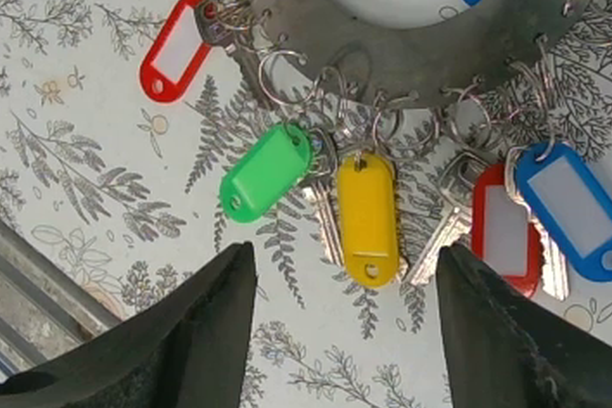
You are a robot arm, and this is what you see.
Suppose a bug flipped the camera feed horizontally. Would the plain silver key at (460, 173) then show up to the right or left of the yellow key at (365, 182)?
left
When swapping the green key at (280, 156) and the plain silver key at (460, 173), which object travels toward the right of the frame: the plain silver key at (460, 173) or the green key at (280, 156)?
the green key
